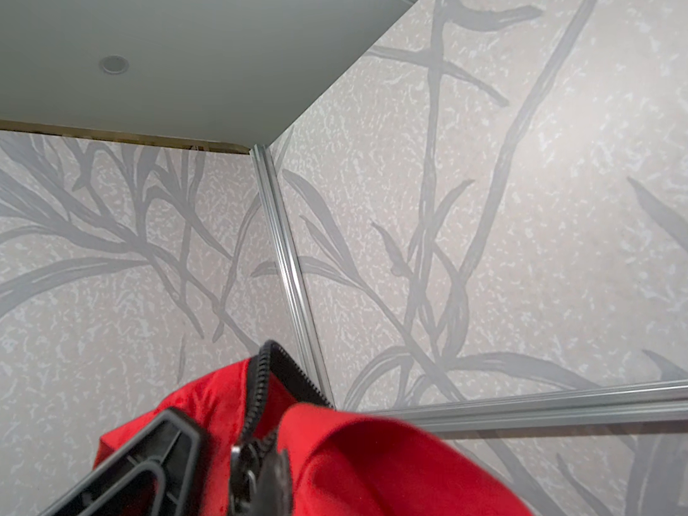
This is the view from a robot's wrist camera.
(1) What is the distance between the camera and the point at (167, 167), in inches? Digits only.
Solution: 30.2
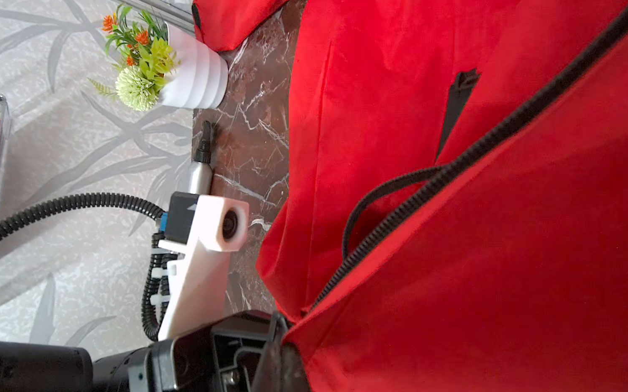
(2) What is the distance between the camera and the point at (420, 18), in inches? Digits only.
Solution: 8.9
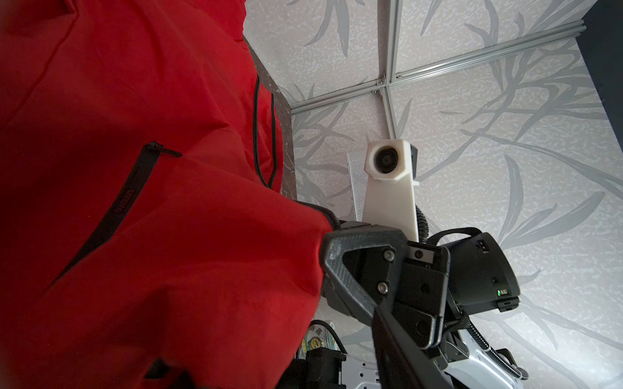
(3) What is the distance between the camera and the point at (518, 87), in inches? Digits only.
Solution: 28.0
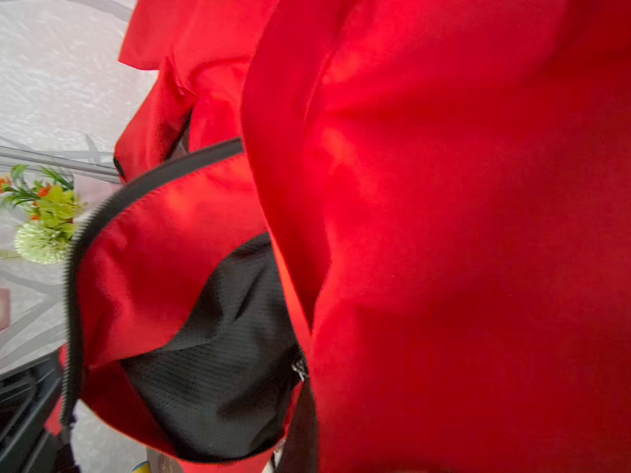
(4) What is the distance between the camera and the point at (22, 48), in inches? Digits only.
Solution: 18.0
